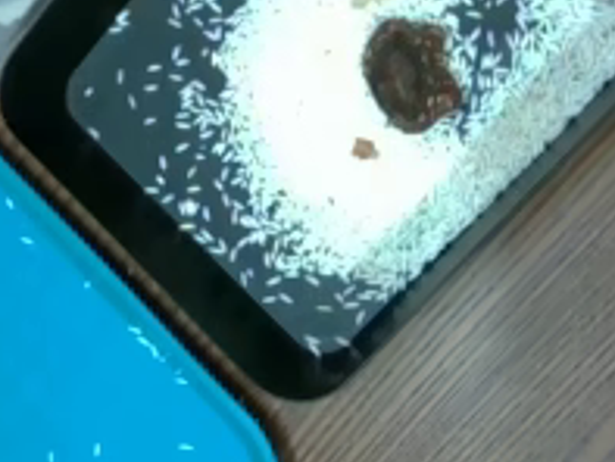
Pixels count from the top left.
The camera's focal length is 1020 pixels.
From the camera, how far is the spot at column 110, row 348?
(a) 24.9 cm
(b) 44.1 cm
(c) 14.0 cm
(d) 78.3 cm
(b) 44.1 cm
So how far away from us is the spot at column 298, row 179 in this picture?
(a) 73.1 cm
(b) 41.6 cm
(b) 41.6 cm
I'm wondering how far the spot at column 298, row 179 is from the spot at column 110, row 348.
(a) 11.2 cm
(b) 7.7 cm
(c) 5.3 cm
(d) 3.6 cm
(a) 11.2 cm
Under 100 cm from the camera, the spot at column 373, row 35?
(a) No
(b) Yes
(b) Yes
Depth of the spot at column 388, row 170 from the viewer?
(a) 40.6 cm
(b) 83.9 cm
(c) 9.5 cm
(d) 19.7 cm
(a) 40.6 cm
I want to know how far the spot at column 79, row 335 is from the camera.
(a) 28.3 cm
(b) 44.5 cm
(b) 44.5 cm
